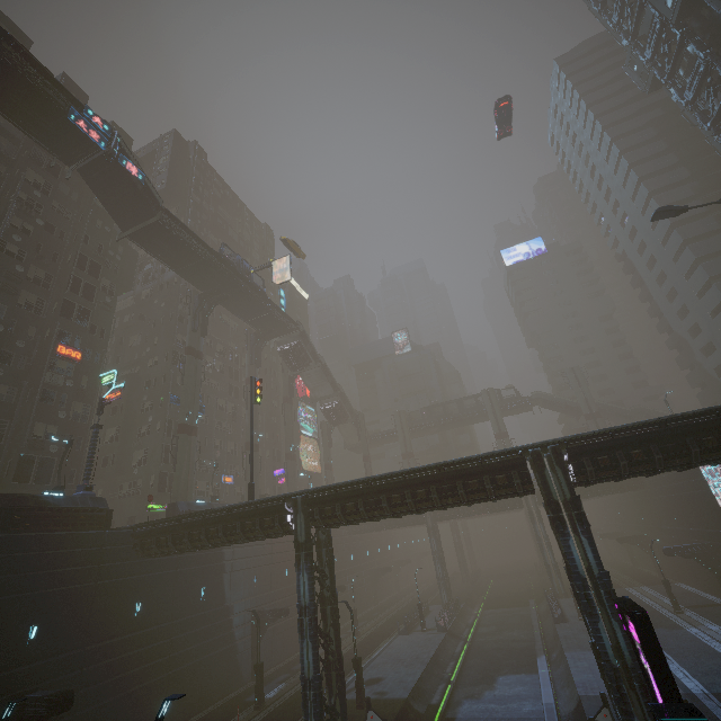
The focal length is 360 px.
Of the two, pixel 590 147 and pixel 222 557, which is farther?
pixel 590 147

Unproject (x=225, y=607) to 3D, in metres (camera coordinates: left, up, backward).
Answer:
(11.12, -20.42, -29.77)

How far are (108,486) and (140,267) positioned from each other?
32428 mm

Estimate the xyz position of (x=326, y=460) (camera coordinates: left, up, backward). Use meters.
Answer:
(6.17, -17.89, -64.69)

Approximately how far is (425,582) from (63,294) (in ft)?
246

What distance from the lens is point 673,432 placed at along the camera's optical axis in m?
15.4

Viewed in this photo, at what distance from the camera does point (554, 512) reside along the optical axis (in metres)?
16.4

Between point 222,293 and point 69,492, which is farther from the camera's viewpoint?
point 222,293

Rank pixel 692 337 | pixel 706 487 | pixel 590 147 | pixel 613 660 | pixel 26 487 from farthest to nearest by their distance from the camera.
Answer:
pixel 590 147 > pixel 692 337 > pixel 706 487 > pixel 26 487 > pixel 613 660

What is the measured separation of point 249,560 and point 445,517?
27.4 metres

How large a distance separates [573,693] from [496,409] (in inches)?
1734

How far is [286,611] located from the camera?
3112 centimetres

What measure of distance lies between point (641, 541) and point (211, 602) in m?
52.0

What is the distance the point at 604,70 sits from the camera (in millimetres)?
60844

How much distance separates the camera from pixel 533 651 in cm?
3052

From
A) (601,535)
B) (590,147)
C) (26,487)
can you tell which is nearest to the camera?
(26,487)

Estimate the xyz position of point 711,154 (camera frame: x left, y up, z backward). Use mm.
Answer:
(-48581, 28462, -49906)

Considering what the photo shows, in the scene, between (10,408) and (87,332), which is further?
(87,332)

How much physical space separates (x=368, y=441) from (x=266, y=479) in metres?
21.5

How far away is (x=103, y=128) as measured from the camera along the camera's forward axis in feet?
95.1

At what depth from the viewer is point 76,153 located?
102ft

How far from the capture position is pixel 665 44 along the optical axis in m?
36.1

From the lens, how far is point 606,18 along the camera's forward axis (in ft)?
142
